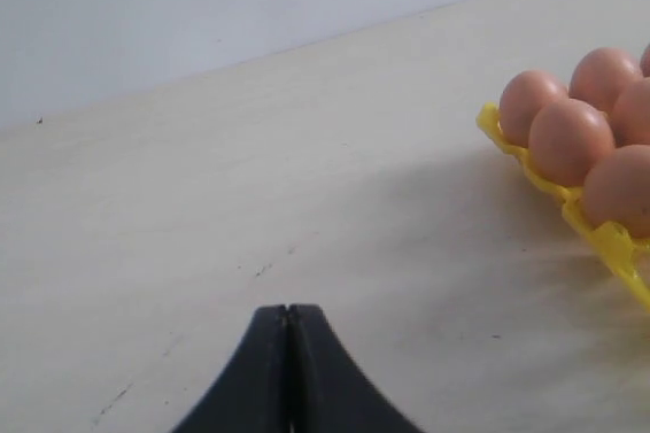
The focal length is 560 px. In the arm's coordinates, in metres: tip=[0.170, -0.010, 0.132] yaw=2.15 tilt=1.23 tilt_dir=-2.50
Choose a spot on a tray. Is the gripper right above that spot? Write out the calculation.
Tray: pixel (604, 245)
Where the gripper would land: below the image
Gap right in the image ≈ 0.134 m
Gap up in the image ≈ 0.123 m
Image right, in the arm's axes = (cos(yaw), sin(yaw)) = (cos(2.15), sin(2.15)) = (-0.547, 0.837)
Image up, in the arm's axes = (-sin(yaw), cos(yaw)) = (-0.837, -0.547)
Move = gap right * image right + gap up * image up = 0.134 * (-0.547, 0.837) + 0.123 * (-0.837, -0.547) = (-0.176, 0.045) m
New position = tip + move = (0.170, -0.010) + (-0.176, 0.045) = (-0.006, 0.035) m
Distance to move = sqrt((-0.176)^2 + 0.045^2) = 0.182 m
Lined up (within 0.02 m)? 0.182 >= 0.02, so no
